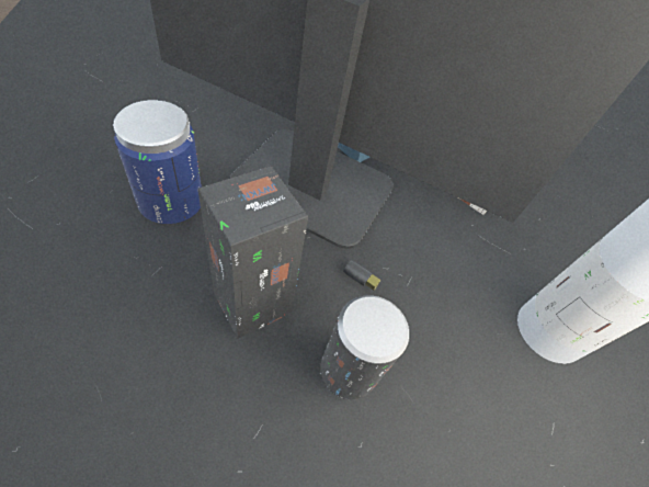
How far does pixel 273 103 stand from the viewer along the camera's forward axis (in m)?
0.544

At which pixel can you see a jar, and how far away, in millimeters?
(159, 160), 447 millimeters

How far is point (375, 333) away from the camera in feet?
1.164

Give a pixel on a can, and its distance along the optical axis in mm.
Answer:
(363, 346), 346 mm

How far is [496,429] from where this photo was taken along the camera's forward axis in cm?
44.2

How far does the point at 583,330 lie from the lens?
44.3 cm

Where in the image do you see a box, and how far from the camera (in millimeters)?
[253,247], 332 millimeters

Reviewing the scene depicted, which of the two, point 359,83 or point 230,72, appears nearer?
point 359,83

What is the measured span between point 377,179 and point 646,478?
0.487m

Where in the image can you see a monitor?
(413, 81)

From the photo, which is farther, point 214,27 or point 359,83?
point 214,27

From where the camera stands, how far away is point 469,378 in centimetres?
47.3

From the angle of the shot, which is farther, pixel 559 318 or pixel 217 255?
pixel 559 318

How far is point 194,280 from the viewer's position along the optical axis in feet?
1.627

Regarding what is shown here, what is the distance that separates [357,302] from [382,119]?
0.234m

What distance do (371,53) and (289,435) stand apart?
0.411 meters

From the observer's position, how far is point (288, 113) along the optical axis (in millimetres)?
543

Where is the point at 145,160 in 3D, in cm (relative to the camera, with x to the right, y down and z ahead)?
(-20.0, -9.2, 44.4)

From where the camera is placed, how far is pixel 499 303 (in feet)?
1.783

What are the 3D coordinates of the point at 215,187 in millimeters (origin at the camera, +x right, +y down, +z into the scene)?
(-95, -49, 346)

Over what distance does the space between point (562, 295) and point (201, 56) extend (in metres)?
0.545
